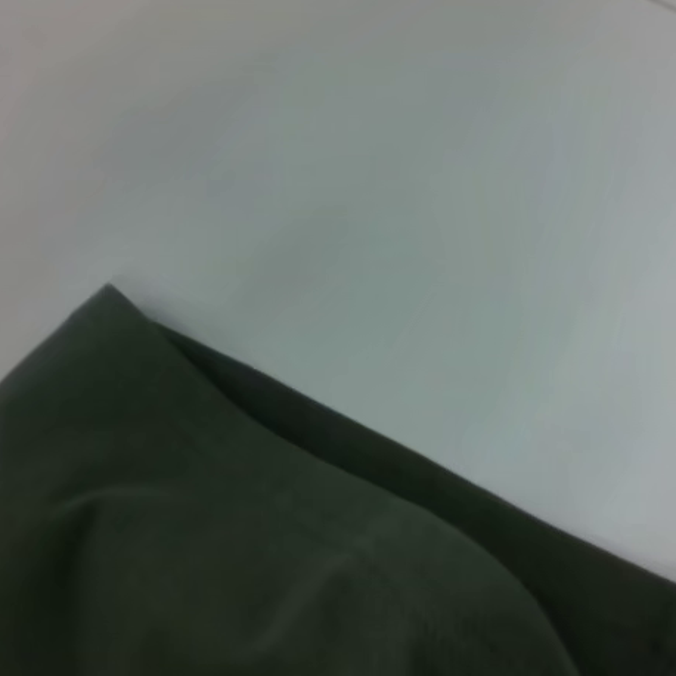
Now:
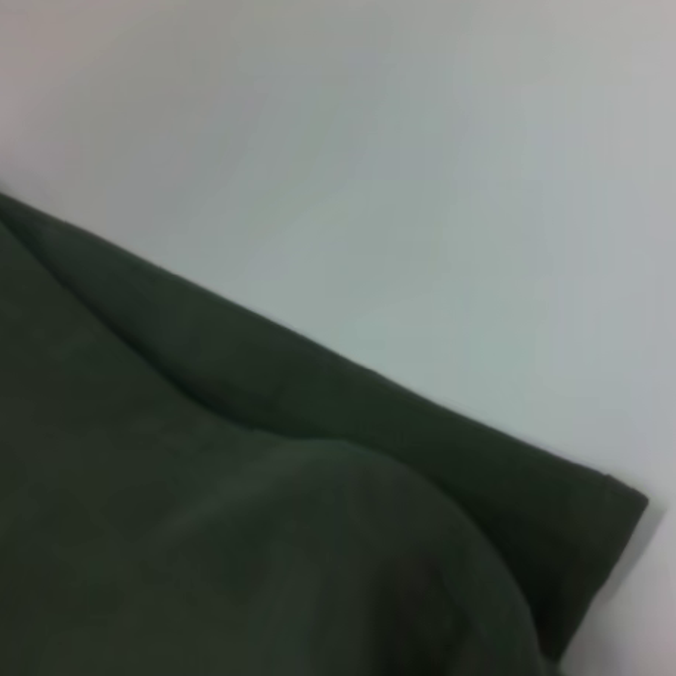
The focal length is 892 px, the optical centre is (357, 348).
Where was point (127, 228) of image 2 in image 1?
[292, 368]
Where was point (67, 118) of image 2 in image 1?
[244, 272]
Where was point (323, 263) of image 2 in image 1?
[458, 408]
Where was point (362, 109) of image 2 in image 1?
[495, 274]
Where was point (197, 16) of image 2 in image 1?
[355, 188]
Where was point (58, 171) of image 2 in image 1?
[236, 317]
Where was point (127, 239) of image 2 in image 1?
[291, 378]
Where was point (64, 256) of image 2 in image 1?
[240, 391]
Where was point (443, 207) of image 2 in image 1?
[565, 363]
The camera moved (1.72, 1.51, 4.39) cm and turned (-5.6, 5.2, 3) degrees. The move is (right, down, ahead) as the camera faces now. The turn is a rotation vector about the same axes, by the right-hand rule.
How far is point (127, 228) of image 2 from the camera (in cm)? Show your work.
In image 1: (292, 368)
Lens distortion: small
Corrected for the turn = (292, 368) rotated by (5.6, -5.2, -3) degrees = (208, 286)
Parallax in x = 208 - 127 = 81 px
Pixels from centre = 208 - 357 = -149 px
Depth = (focal length * move right - pixels from centre * move ahead) / parallax = (892 * 1.72 - (-149) * 4.39) / 81 = (1534.24 - (-654.11)) / 81 = 2188.35 / 81 = 27.0 cm
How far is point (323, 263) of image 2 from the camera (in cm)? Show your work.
In image 1: (458, 408)
Lens distortion: small
Corrected for the turn = (458, 408) rotated by (5.6, -5.2, -3) degrees = (377, 317)
Parallax in x = 377 - 323 = 54 px
Pixels from centre = 377 - 357 = 20 px
Depth = (focal length * move right - pixels from centre * move ahead) / parallax = (892 * 1.72 - 20 * 4.39) / 54 = (1534.24 - 87.8) / 54 = 1446.44 / 54 = 26.8 cm
